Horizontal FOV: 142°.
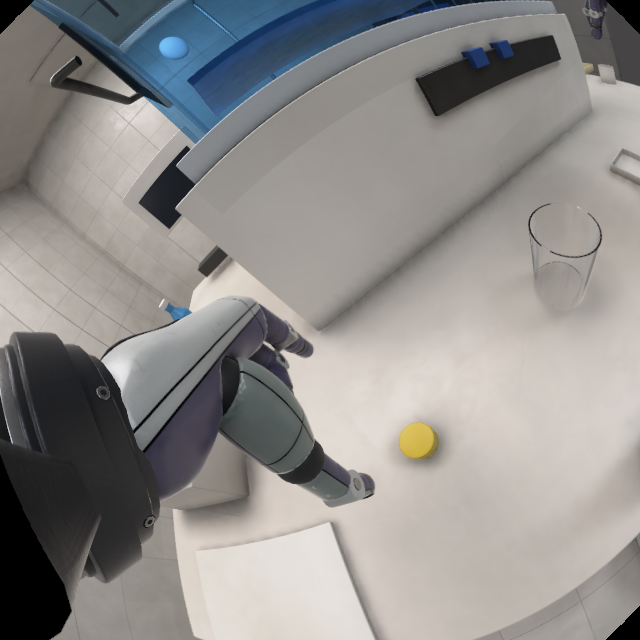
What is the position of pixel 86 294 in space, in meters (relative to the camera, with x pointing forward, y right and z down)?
(1.616, -2.062, -0.225)

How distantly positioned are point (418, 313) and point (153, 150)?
262.9cm

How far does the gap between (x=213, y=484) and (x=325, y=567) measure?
180mm

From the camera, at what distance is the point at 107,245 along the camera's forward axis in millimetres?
2005

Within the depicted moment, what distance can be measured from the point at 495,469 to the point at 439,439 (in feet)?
0.222

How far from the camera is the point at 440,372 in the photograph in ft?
0.857

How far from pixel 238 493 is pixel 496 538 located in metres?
0.325

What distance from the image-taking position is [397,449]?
0.797 ft

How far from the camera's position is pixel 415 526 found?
0.182m

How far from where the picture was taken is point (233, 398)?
0.076 m

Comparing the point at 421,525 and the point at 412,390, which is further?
the point at 412,390

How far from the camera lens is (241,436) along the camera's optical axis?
76 millimetres

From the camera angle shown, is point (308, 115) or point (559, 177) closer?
point (308, 115)

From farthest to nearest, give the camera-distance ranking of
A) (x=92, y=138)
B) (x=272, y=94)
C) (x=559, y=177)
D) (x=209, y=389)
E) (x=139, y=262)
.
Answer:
(x=139, y=262)
(x=92, y=138)
(x=559, y=177)
(x=272, y=94)
(x=209, y=389)

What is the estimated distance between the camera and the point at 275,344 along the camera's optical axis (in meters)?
0.161

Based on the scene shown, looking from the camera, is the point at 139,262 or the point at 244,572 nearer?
the point at 244,572

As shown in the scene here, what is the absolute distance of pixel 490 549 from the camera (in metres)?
0.127

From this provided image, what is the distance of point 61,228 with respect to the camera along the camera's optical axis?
156.4cm

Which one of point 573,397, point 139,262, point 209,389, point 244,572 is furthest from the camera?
point 139,262

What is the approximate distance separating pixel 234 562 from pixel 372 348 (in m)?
0.382

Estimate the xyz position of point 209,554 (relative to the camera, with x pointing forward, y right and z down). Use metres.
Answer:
(0.270, -0.180, 0.383)

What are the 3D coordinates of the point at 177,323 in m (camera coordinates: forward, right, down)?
(0.082, -0.050, 0.001)

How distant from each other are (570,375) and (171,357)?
1.001 feet
